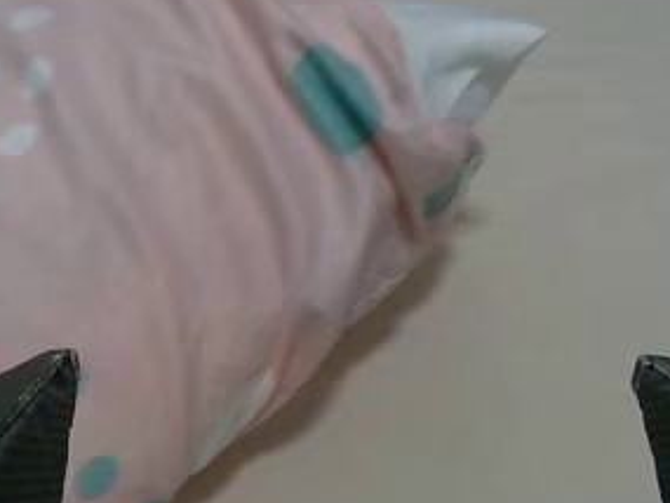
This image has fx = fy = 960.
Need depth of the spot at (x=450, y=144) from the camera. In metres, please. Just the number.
0.305

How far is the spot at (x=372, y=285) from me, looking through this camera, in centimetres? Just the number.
31.7

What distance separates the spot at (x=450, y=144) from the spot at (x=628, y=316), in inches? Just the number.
5.5

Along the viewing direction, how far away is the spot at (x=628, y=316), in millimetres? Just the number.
399

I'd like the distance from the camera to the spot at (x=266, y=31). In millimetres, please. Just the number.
307

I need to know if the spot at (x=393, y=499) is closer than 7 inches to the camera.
nope

